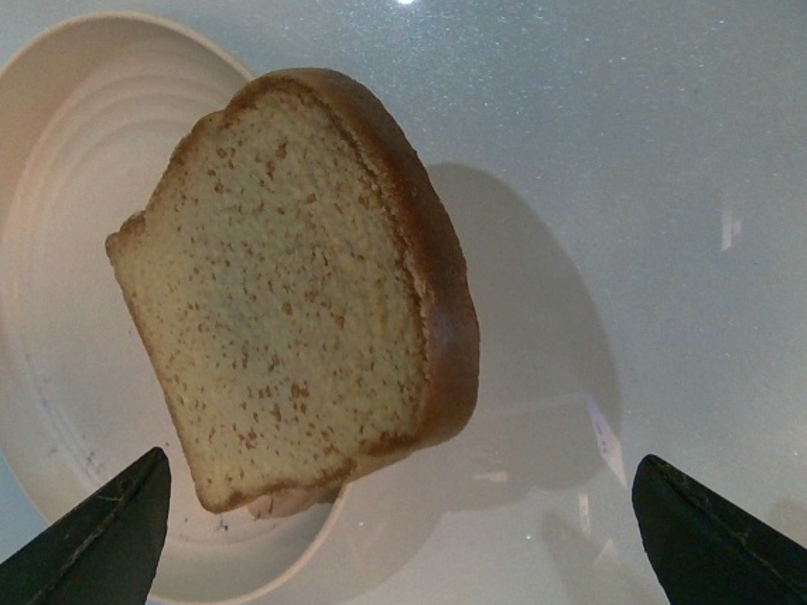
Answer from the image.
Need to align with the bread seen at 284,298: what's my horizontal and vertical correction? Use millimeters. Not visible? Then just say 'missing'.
26 left, then 8 up
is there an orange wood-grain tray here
no
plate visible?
yes
